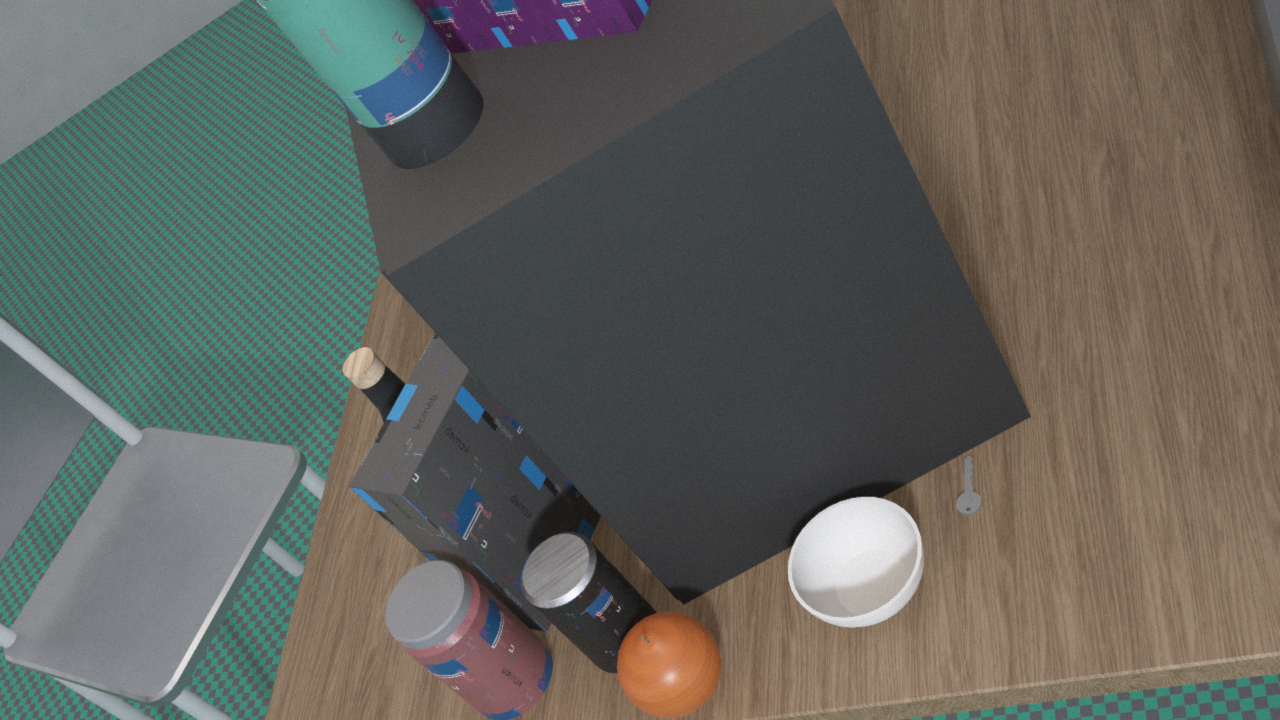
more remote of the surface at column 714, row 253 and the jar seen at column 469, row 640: The jar seen at column 469, row 640
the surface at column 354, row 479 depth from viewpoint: 1160 millimeters
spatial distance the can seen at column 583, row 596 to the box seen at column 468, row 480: 133 millimeters
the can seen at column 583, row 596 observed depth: 1137 millimeters
